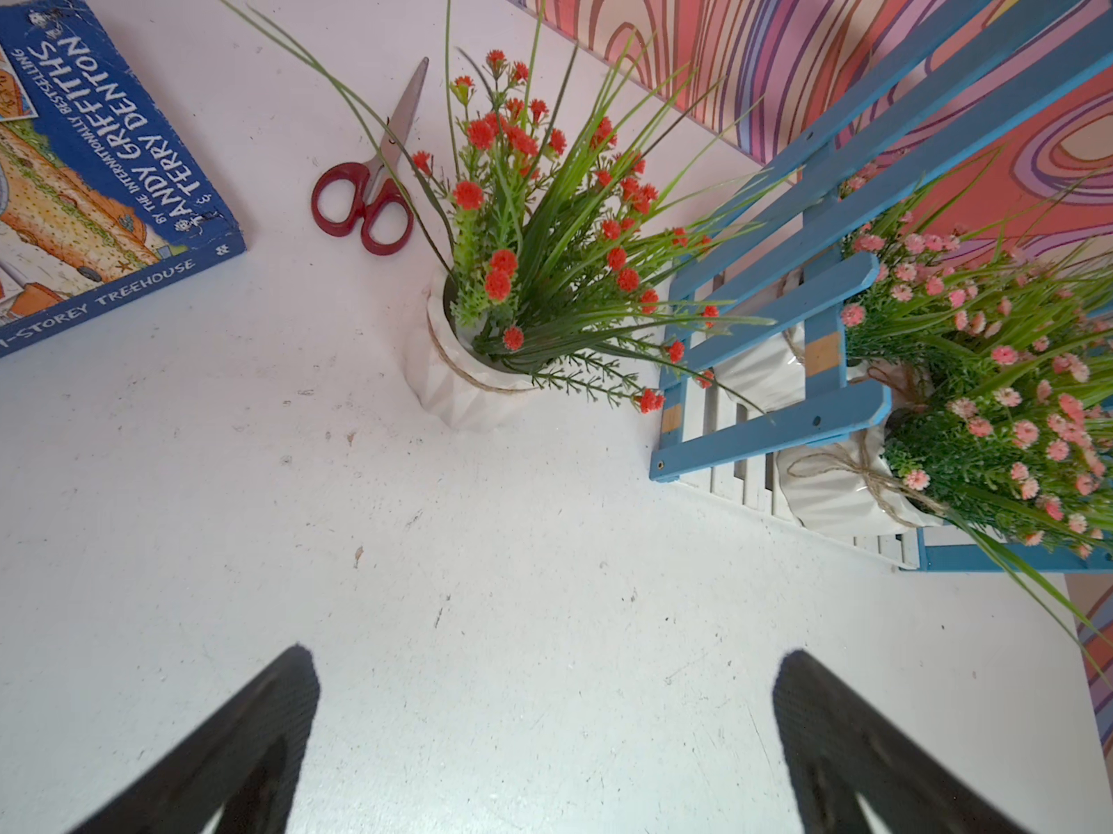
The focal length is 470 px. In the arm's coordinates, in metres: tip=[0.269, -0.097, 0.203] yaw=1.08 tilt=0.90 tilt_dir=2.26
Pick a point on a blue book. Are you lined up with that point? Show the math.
Blue book: pixel (46, 203)
Where the gripper would land if lowered vertically: (389, 618)
Error right in the picture: about -0.182 m
Error up in the picture: about 0.178 m
Picture right, in the arm's axes = (cos(yaw), sin(yaw)) = (cos(1.08), sin(1.08)) = (0.471, 0.882)
Picture up, in the arm's axes = (-sin(yaw), cos(yaw)) = (-0.882, 0.471)
Move = error right * picture right + error up * picture up = -0.182 * (0.471, 0.882) + 0.178 * (-0.882, 0.471) = (-0.243, -0.077) m
New position = tip + move = (0.269, -0.097) + (-0.243, -0.077) = (0.026, -0.174) m
Distance to move = sqrt((-0.243)^2 + (-0.077)^2) = 0.255 m
Lined up (within 0.02 m)? 0.255 >= 0.02, so no
